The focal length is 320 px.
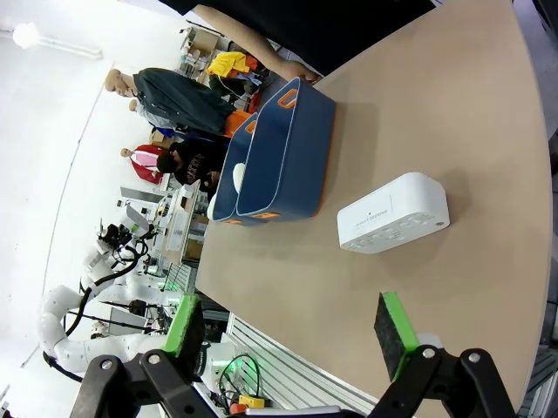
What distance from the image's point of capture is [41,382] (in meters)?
3.171

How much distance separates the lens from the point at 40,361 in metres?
3.617

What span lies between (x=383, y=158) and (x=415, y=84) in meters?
0.131

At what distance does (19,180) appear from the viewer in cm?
398.4

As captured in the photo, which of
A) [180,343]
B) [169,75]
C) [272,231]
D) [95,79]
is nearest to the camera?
[180,343]

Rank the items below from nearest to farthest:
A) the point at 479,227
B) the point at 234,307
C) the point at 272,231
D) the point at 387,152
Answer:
the point at 479,227 < the point at 387,152 < the point at 272,231 < the point at 234,307

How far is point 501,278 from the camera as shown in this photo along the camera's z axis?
0.255m

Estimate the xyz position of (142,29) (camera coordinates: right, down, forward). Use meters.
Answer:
(-2.259, -3.070, 4.240)

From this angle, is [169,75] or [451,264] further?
[169,75]

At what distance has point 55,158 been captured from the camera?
14.201ft

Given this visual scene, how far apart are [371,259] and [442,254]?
0.118 m

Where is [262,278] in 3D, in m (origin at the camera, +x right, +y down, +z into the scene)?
(-0.039, 0.146, 0.722)

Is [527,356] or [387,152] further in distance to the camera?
[387,152]

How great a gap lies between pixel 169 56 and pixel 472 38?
5.711 m

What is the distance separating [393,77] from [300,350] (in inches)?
19.61

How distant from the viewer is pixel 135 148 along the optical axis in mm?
5117

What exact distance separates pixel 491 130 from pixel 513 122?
3.1cm

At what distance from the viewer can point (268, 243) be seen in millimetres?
746

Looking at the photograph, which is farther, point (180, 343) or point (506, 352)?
point (506, 352)

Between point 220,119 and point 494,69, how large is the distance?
2.222 m

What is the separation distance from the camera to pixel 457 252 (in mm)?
312

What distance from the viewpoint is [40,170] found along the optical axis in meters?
4.191

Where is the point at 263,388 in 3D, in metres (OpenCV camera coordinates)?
(-0.051, 0.558, 0.911)
